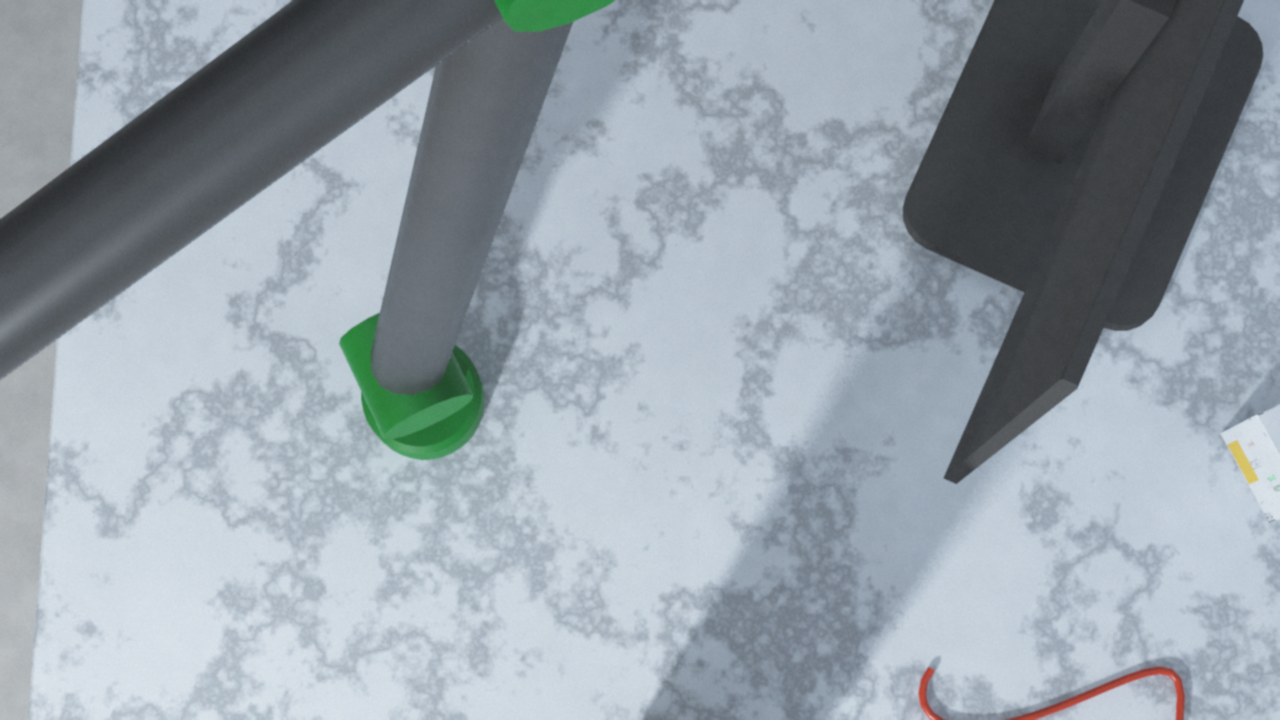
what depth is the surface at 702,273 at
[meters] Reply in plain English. 1.30 m from the camera.
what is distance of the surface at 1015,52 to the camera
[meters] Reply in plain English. Somewhere near 1.31 m.
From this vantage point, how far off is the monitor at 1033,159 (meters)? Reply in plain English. I'd say 1.30 m.
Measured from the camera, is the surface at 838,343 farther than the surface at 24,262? yep
